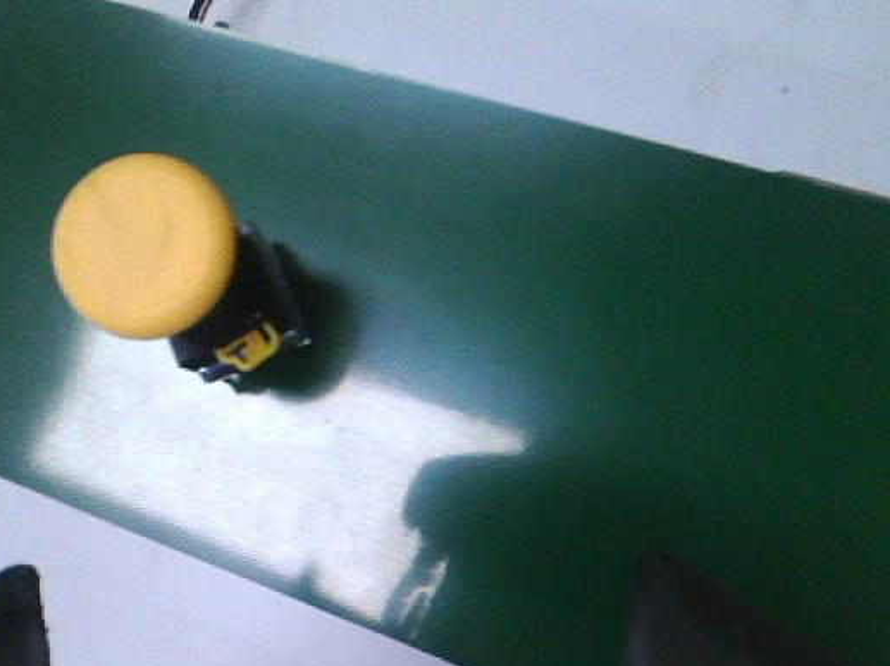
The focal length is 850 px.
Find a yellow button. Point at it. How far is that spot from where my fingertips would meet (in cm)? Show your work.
Where the fingertips would meet: at (355, 625), depth ≈ 11.7 cm
Yellow button: at (145, 228), depth ≈ 15.7 cm
Ahead = object depth − fingertip depth = 15.7 − 11.7 = 4.0 cm
Right of the fingertips ≈ -3.8 cm
Down from the fingertips ≈ -6.2 cm
Distance = √(ahead² + right² + down²) = √(4.0² + (-3.8)² + (-6.2)²) = 8.3 cm
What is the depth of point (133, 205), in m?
0.158
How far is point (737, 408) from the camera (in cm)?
21.4
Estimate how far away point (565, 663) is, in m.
0.215
